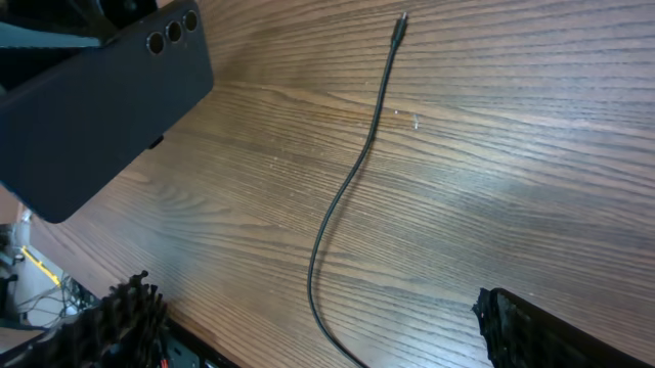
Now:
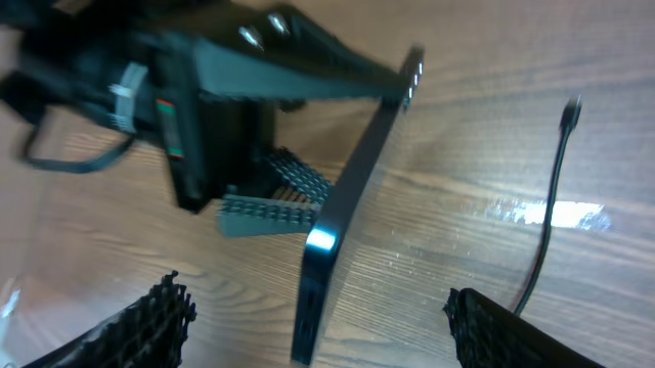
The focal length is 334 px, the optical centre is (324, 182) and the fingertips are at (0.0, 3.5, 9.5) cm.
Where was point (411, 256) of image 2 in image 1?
[284, 158]
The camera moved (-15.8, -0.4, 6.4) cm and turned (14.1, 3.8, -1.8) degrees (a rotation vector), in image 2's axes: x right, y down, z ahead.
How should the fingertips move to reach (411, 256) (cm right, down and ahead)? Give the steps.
Same point in image 1: (284, 158)
Lens distortion: small
Corrected for the turn = (284, 158) rotated by (-14.1, -3.8, 1.8) degrees = (260, 239)
Disparity in x = 260 - 411 = -151 px
Pixels from centre = 260 - 324 = -64 px
Depth = (focal length * move right - pixels from centre * move ahead) / disparity = (334 * (-15.8) - (-64) * 6.4) / (-151) = (-5277.2 - (-409.6)) / (-151) = -4867.6 / (-151) = 32.2 cm
Right of the camera = (x - centre x) * depth / focal length = (411 - 324) * 32.2 / 334 = 8.4 cm
Down from the camera = (y - centre y) * depth / focal length = (256 - 182) * 32.2 / 334 = 7.1 cm
From the fingertips = (right, down, depth) - fingertips = (8.4, 7.1, 32.2) - (0.0, 3.5, 9.5) = (8.4, 3.6, 22.7) cm
Between the fingers? no
